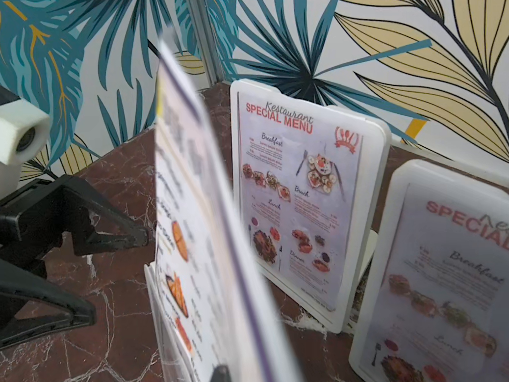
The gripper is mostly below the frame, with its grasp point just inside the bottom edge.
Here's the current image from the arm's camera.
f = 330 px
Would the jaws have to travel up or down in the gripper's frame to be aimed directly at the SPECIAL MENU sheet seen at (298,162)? down
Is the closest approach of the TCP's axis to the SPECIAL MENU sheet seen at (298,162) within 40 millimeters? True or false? false
